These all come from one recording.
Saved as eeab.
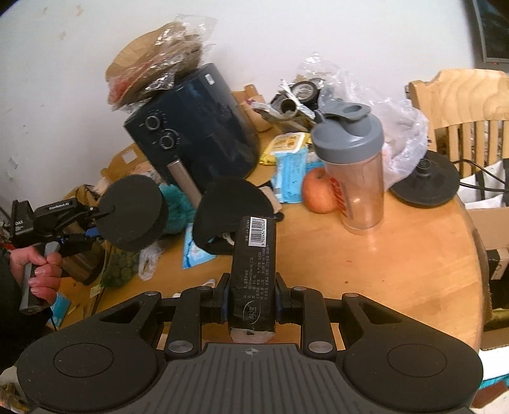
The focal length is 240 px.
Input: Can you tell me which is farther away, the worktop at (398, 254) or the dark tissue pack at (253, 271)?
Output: The worktop.
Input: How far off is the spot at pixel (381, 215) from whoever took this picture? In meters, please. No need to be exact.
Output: 0.31 meters.
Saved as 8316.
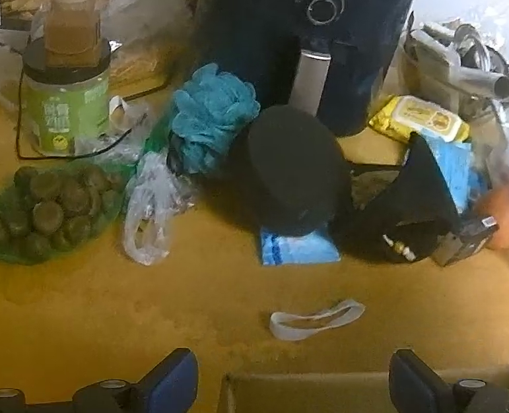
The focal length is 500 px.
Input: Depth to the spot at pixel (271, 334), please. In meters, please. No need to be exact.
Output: 0.41 meters.
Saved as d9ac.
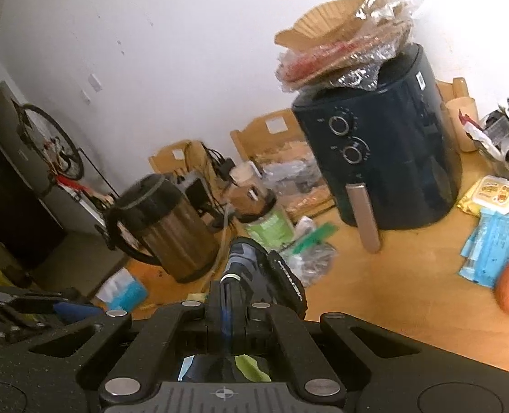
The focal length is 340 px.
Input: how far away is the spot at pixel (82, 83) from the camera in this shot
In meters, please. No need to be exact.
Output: 1.55 meters.
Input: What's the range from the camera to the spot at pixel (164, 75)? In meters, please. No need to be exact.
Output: 1.20 meters.
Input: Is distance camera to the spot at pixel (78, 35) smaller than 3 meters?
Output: Yes.
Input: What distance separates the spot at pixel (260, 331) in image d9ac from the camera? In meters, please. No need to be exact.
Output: 0.10 meters.
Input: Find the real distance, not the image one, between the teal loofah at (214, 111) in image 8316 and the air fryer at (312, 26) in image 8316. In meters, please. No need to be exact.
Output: 0.14 meters.
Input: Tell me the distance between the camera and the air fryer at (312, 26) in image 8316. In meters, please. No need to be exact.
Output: 0.48 meters.
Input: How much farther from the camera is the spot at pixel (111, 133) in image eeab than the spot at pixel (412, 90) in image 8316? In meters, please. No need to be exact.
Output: 0.14 meters.
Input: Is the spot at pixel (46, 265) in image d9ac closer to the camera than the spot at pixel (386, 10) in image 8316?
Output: No.
